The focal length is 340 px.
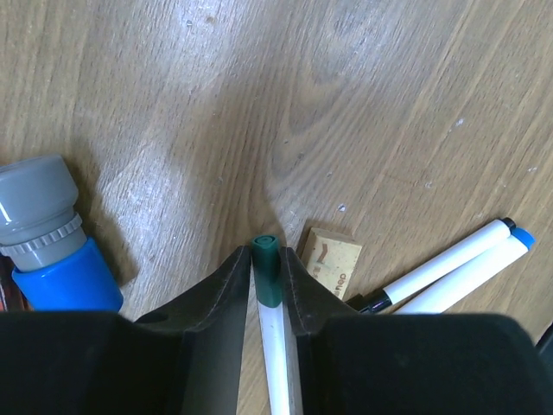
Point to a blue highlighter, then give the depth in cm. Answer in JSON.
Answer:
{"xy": [52, 251], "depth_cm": 11.2}

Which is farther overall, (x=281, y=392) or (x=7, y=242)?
(x=281, y=392)

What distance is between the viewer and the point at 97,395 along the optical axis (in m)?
0.031

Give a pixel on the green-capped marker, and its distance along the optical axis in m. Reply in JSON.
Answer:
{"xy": [275, 337], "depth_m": 0.158}

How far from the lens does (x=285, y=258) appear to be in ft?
0.420

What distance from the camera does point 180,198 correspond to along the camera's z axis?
0.459ft

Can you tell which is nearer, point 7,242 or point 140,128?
point 7,242

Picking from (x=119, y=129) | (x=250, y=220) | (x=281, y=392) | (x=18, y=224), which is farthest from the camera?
(x=281, y=392)

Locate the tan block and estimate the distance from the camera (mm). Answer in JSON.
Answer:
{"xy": [333, 261], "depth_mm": 148}

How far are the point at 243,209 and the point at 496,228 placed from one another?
4.78 inches

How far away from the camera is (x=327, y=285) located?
0.151 metres

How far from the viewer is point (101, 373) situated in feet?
0.103

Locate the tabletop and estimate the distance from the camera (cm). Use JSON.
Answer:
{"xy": [345, 104], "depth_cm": 13.9}

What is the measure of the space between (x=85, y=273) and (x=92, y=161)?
43 mm

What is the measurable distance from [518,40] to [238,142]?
127 millimetres

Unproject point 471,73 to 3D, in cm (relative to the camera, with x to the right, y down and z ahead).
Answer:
(8.3, -5.9, 14.3)

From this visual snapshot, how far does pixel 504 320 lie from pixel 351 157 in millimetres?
118

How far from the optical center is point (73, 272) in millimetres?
117

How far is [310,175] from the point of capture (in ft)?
0.480

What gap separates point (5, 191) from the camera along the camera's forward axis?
0.099 metres

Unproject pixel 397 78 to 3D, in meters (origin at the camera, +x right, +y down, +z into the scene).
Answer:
(0.049, -0.055, 0.139)
